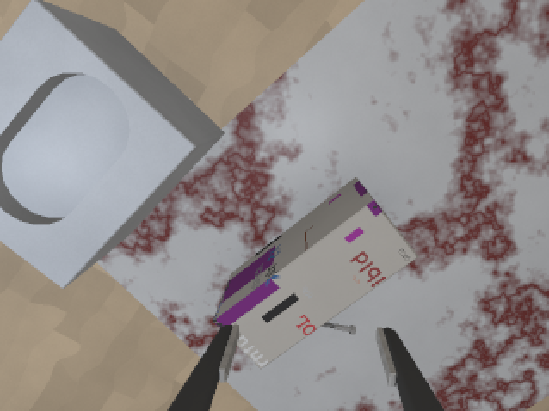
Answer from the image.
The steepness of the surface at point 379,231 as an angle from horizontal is 0°.
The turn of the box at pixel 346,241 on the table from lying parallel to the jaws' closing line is 39°.
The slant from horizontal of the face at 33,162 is 0°.
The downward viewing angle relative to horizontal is 72°.
